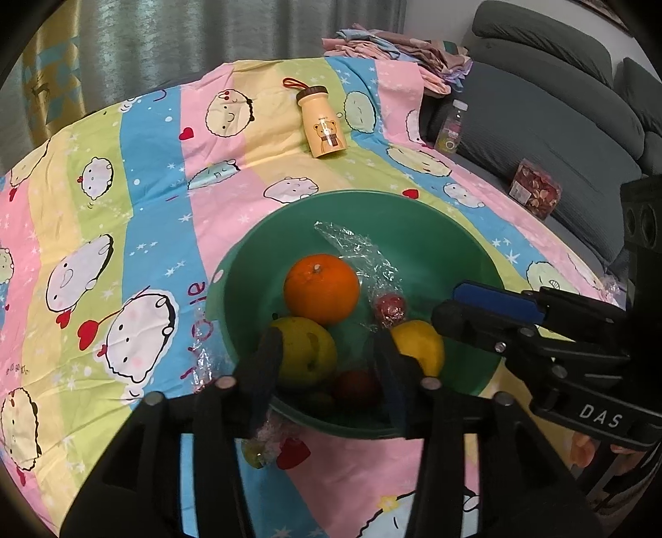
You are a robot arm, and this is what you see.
1. Depth of the spot at (489, 191) from the viewer? Measure in cm. No need to be exact. Leave out the unit.
46
2. I want to know how far the spot at (367, 207) is from the camera. Measure in cm. No need to be exact. Leave out the unit.
24
3. depth of the spot at (139, 377)
Measure in cm. No need to be exact. Leave out the unit.
17
4. Does the spot at (514, 355) sit beyond the 4cm mark from the camera?
yes
5. Estimate how far from the lens the spot at (328, 242) is. Measure in cm. No need to be exact. Leave out the unit.
23
6. From the camera's point of view, is the spot at (372, 224) or the spot at (260, 320) farther away?
spot at (372, 224)
